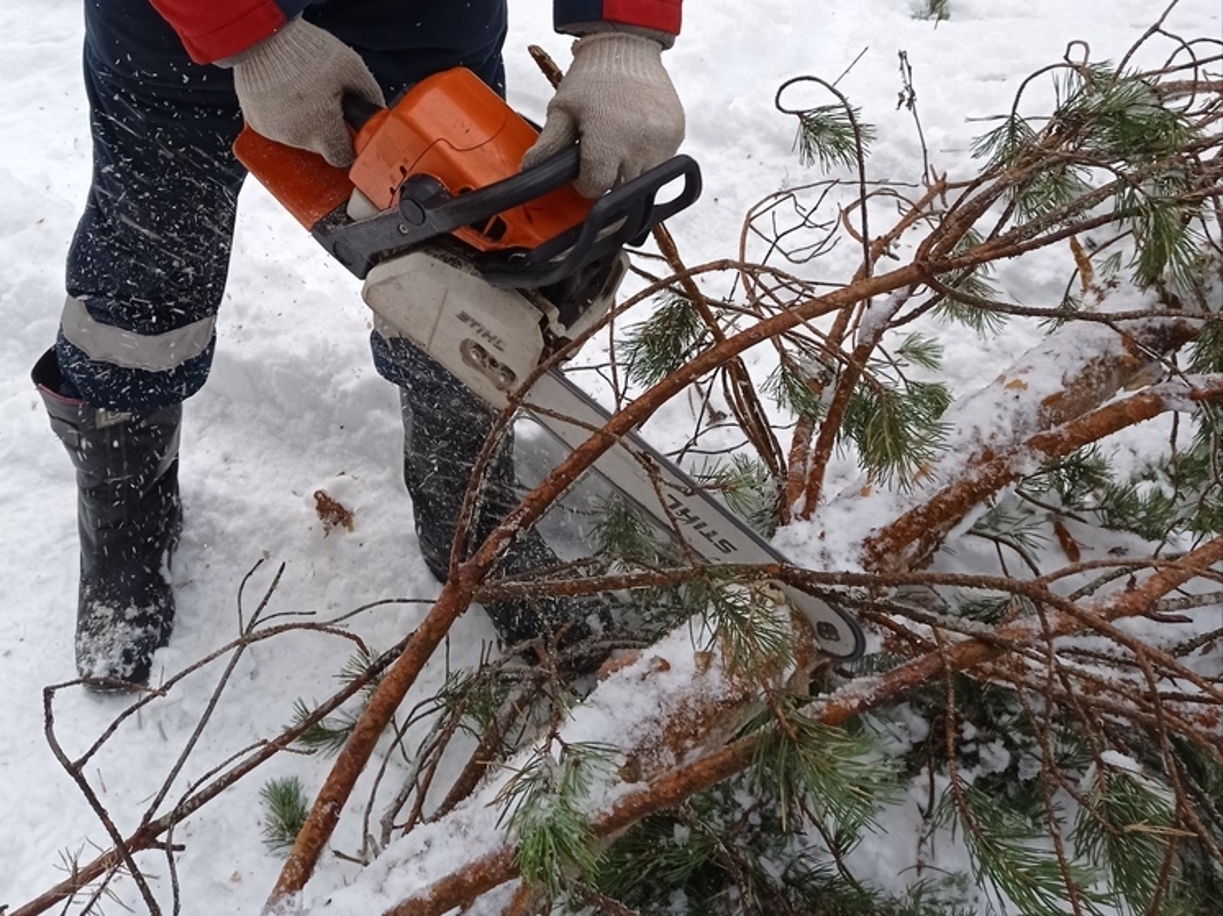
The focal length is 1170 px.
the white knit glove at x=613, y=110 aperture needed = 0.12 m
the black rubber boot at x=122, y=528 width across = 0.12 m
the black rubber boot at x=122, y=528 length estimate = 0.40 m
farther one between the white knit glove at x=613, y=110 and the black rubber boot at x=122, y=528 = the black rubber boot
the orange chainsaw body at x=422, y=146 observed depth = 0.98 m
